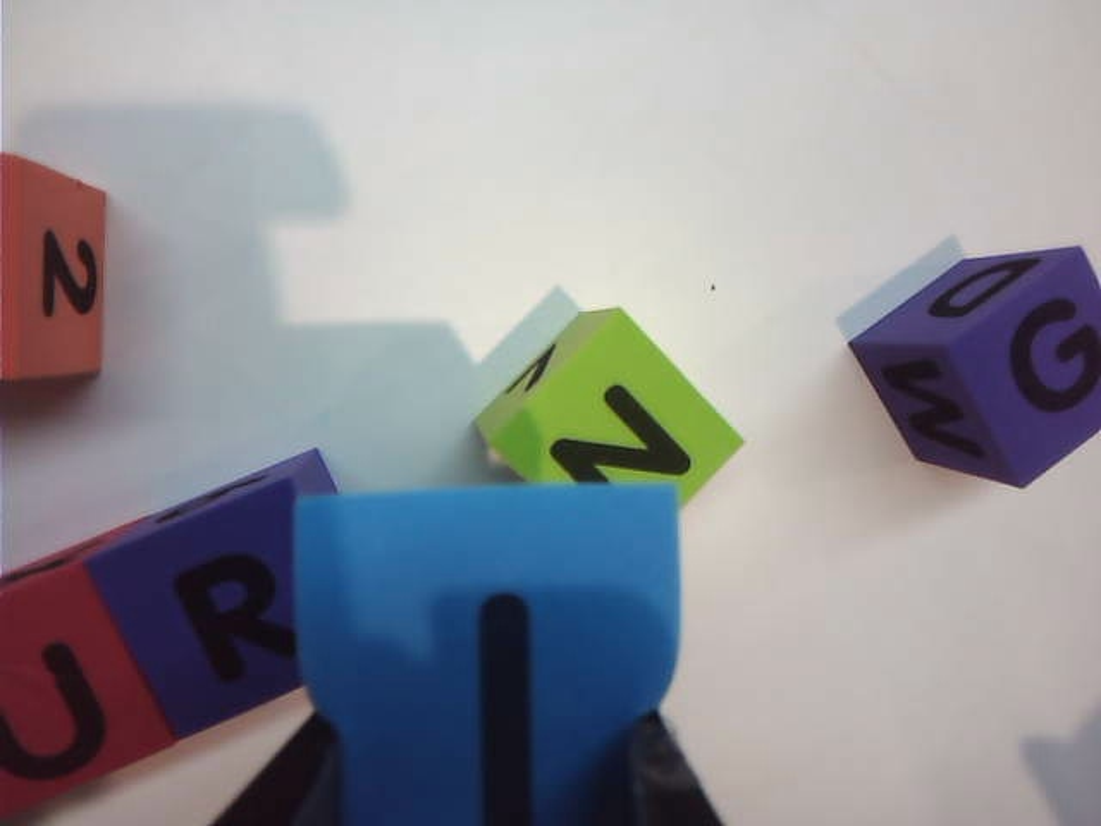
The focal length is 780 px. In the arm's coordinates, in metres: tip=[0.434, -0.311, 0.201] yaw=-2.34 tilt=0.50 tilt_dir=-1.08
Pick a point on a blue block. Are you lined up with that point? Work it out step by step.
Blue block: pixel (487, 628)
Where the gripper would land: (487, 717)
Offset right in the picture ~ 0.001 m
Offset up in the picture ~ 0.011 m
Picture right, in the arm's axes = (cos(yaw), sin(yaw)) = (cos(-2.34), sin(-2.34)) = (-0.696, -0.718)
Picture up, in the arm's axes = (-sin(yaw), cos(yaw)) = (0.718, -0.696)
Move = offset right * picture right + offset up * picture up = 0.001 * (-0.696, -0.718) + 0.011 * (0.718, -0.696) = (0.007, -0.008) m
Target = tip + move = (0.434, -0.311) + (0.007, -0.008) = (0.441, -0.319) m
Distance to move = sqrt(0.007**2 + (-0.008)**2) = 0.011 m
Lined up (within 0.02 m)? 0.011 < 0.02, so yes
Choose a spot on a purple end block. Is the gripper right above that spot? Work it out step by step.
Purple end block: pixel (984, 365)
Where the gripper would land: (487, 717)
Offset right in the picture ~ 0.146 m
Offset up in the picture ~ 0.052 m
Picture right, in the arm's axes = (cos(yaw), sin(yaw)) = (cos(-2.34), sin(-2.34)) = (-0.696, -0.718)
Picture up, in the arm's axes = (-sin(yaw), cos(yaw)) = (0.718, -0.696)
Move = offset right * picture right + offset up * picture up = 0.146 * (-0.696, -0.718) + 0.052 * (0.718, -0.696) = (-0.064, -0.141) m
Target = tip + move = (0.434, -0.311) + (-0.064, -0.141) = (0.370, -0.452) m
Distance to move = sqrt((-0.064)**2 + (-0.141)**2) = 0.155 m
Lined up (within 0.02 m)? 0.155 >= 0.02, so no
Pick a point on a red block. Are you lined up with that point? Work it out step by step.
Red block: pixel (81, 715)
Where the gripper would land: (487, 717)
Offset right in the picture ~ -0.087 m
Offset up in the picture ~ -0.040 m
Picture right, in the arm's axes = (cos(yaw), sin(yaw)) = (cos(-2.34), sin(-2.34)) = (-0.696, -0.718)
Picture up, in the arm's axes = (-sin(yaw), cos(yaw)) = (0.718, -0.696)
Move = offset right * picture right + offset up * picture up = -0.087 * (-0.696, -0.718) + (-0.040) * (0.718, -0.696) = (0.032, 0.090) m
Target = tip + move = (0.434, -0.311) + (0.032, 0.090) = (0.466, -0.221) m
Distance to move = sqrt(0.032**2 + 0.090**2) = 0.096 m
Lined up (within 0.02 m)? 0.096 >= 0.02, so no
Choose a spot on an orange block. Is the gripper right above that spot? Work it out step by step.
Orange block: pixel (52, 214)
Where the gripper would land: (487, 717)
Offset right in the picture ~ -0.098 m
Offset up in the picture ~ 0.080 m
Picture right, in the arm's axes = (cos(yaw), sin(yaw)) = (cos(-2.34), sin(-2.34)) = (-0.696, -0.718)
Picture up, in the arm's axes = (-sin(yaw), cos(yaw)) = (0.718, -0.696)
Move = offset right * picture right + offset up * picture up = -0.098 * (-0.696, -0.718) + 0.080 * (0.718, -0.696) = (0.126, 0.015) m
Target = tip + move = (0.434, -0.311) + (0.126, 0.015) = (0.560, -0.296) m
Distance to move = sqrt(0.126**2 + 0.015**2) = 0.127 m
Lined up (within 0.02 m)? 0.127 >= 0.02, so no
